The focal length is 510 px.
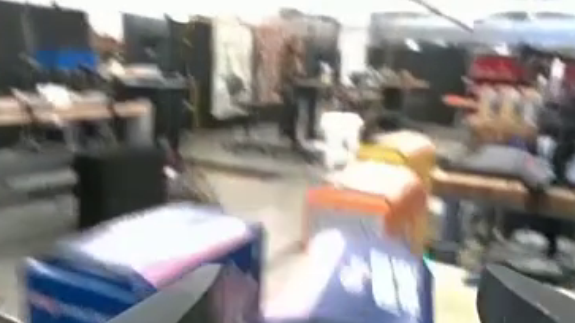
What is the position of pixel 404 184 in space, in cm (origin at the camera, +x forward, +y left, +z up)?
(26.1, -6.0, -1.2)

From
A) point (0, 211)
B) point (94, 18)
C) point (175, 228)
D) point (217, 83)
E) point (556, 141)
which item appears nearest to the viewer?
point (175, 228)

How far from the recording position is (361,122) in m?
5.594

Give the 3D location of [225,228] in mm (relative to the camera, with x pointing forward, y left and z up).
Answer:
(175, 21, -23)

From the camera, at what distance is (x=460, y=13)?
504.1cm

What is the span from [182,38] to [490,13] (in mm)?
2897

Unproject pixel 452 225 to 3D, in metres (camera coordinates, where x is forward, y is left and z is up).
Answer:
(1.716, -0.564, -0.220)

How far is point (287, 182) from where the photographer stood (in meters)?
4.993

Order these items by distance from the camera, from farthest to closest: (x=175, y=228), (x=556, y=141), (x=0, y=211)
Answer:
(x=0, y=211)
(x=556, y=141)
(x=175, y=228)

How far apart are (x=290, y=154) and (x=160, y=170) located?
2.513 meters

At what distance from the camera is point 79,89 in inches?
149.08

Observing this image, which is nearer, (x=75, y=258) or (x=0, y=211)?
(x=75, y=258)

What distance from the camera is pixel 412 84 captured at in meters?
5.333

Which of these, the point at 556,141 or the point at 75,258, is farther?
the point at 556,141

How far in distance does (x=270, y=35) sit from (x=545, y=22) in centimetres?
278.3

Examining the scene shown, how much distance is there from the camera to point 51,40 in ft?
12.592

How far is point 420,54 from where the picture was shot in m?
5.259

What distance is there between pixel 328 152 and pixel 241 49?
146.3 centimetres

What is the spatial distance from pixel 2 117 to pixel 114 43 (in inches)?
67.01

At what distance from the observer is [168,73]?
4574 mm

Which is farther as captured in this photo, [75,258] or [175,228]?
[175,228]

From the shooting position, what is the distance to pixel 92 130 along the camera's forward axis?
12.150 feet

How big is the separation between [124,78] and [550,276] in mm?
3260
